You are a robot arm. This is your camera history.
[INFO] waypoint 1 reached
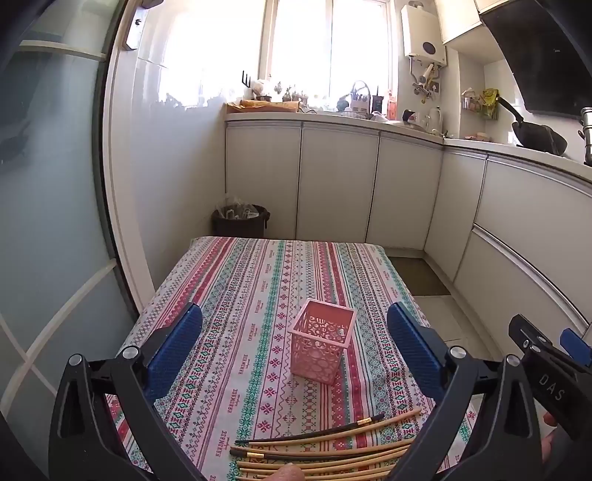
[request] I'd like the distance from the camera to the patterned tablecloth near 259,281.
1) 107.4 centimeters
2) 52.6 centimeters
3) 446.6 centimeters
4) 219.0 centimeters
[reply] 2
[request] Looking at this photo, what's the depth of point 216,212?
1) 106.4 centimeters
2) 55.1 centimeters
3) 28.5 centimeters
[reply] 1
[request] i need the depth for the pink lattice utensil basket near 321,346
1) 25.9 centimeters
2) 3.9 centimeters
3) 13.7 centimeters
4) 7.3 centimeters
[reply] 1
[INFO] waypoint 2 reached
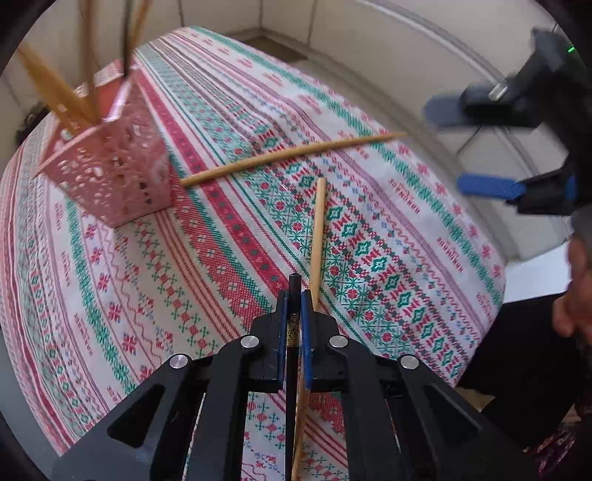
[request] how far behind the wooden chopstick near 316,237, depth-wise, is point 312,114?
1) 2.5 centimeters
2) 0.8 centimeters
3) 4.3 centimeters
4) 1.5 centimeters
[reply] 3
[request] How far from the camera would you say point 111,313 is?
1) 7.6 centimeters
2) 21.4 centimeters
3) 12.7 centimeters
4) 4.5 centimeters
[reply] 3
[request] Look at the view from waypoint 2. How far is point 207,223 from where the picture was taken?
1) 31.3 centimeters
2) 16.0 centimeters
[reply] 2
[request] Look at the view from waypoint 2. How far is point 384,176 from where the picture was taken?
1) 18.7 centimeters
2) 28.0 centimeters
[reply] 1
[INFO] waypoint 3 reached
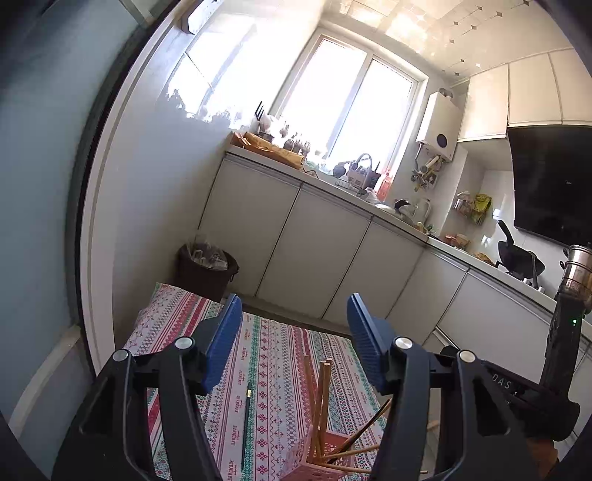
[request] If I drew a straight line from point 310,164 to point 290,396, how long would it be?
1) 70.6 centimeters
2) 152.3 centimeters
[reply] 2
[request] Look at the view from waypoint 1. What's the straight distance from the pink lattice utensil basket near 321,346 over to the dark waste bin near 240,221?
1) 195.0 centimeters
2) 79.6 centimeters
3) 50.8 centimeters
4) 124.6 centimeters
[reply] 2
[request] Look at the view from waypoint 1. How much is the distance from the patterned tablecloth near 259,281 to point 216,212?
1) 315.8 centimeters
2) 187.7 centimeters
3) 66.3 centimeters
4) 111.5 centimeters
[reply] 3
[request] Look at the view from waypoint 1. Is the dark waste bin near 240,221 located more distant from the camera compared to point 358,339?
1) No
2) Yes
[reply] 2
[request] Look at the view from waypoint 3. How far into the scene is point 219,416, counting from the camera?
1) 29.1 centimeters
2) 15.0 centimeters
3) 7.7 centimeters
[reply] 1
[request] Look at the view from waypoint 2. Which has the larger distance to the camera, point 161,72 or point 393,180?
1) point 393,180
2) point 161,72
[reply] 2
